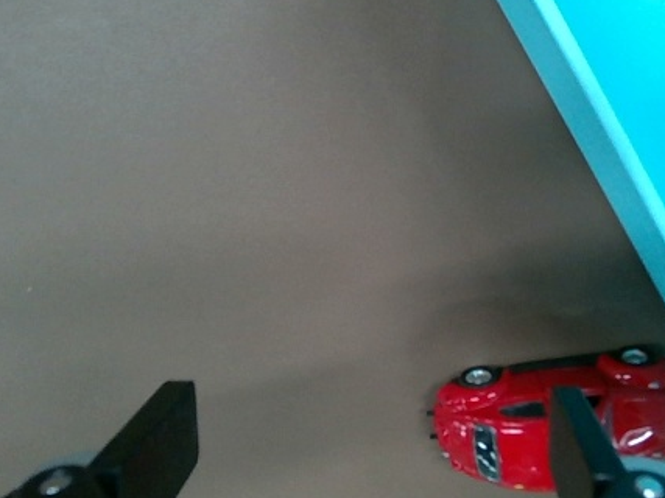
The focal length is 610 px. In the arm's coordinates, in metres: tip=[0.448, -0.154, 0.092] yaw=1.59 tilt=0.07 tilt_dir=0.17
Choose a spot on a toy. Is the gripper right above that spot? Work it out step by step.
Toy: at (492, 411)
Spot straight below the gripper: (388, 273)
Error right in the picture ≈ 0.043 m
Error up in the picture ≈ -0.055 m
Picture right, in the arm's axes = (cos(yaw), sin(yaw)) = (cos(1.59), sin(1.59)) = (-0.019, 1.000)
Picture up, in the arm's axes = (-sin(yaw), cos(yaw)) = (-1.000, -0.019)
Move = error right * picture right + error up * picture up = 0.043 * (-0.019, 1.000) + (-0.055) * (-1.000, -0.019) = (0.054, 0.044) m
Goal = tip + move = (0.448, -0.154) + (0.054, 0.044) = (0.502, -0.110) m
Distance to move = sqrt(0.054^2 + 0.044^2) = 0.070 m
Lined up (within 0.02 m)? 0.070 >= 0.02, so no
